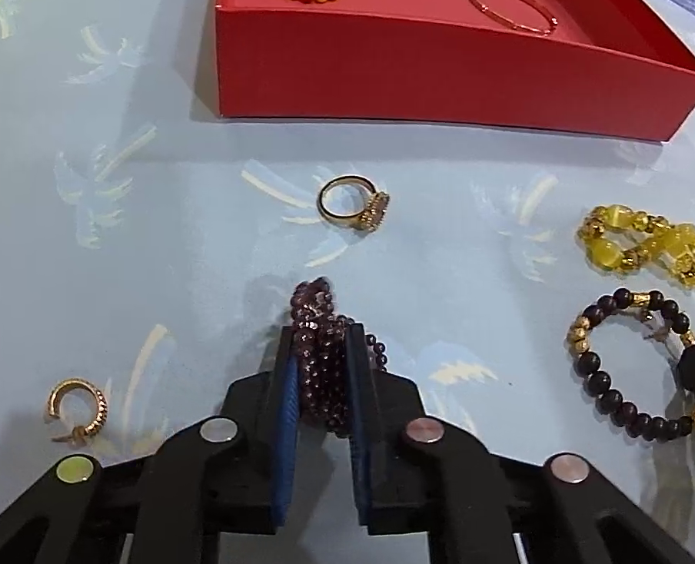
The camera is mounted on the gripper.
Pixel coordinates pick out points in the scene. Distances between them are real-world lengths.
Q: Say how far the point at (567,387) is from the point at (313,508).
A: about 9.0 cm
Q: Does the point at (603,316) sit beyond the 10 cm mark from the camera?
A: yes
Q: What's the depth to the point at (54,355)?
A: about 11.9 cm
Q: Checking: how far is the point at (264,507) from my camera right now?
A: about 7.0 cm
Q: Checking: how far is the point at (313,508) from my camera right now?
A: about 11.6 cm
